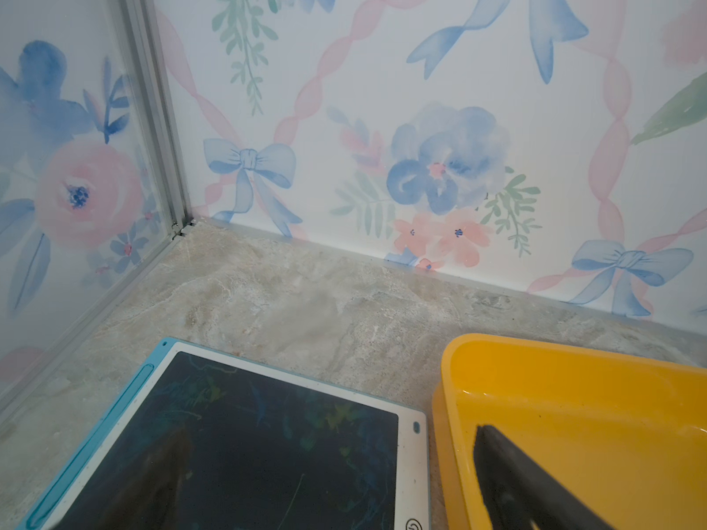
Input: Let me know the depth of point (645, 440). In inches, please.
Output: Roughly 12.6 inches.
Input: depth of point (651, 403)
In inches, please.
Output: Roughly 13.0 inches.
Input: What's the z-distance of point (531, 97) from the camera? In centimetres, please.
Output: Roughly 35.6 centimetres.
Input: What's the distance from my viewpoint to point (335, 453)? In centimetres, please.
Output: Roughly 25.5 centimetres.
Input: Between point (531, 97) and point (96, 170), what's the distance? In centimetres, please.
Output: Roughly 51.7 centimetres.
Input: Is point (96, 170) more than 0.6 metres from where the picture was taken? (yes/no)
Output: No.
